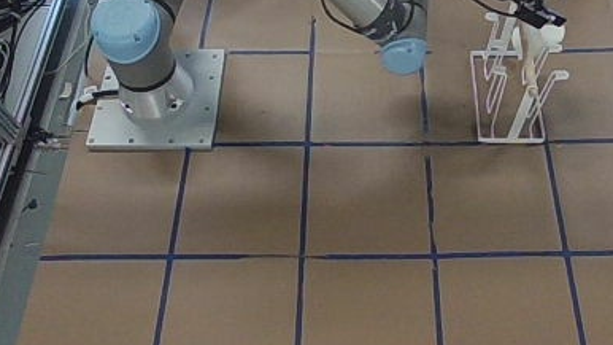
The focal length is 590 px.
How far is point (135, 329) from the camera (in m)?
1.001
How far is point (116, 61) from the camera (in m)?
1.049
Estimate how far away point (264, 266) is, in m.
1.055
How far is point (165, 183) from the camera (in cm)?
114.0
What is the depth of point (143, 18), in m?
1.030
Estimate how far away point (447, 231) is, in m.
1.085
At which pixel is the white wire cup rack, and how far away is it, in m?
(507, 108), 1.212 m
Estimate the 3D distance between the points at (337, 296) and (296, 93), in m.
0.455
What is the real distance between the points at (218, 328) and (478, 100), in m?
0.679
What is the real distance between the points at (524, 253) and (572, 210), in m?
0.132
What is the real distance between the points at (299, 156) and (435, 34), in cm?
43.2
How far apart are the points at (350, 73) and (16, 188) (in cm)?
144.0
